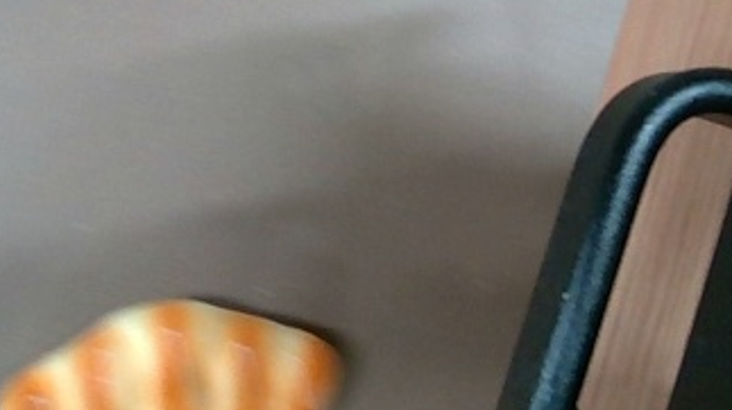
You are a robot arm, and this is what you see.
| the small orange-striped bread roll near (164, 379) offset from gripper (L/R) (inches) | left by 2 |
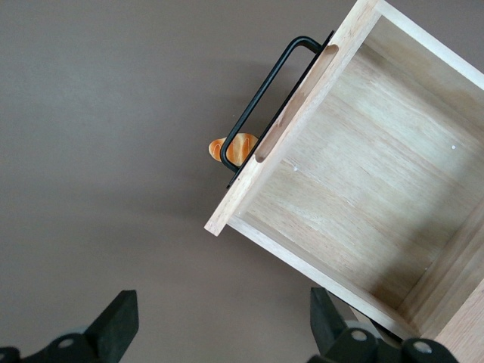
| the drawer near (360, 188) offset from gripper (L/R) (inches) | right by 6 |
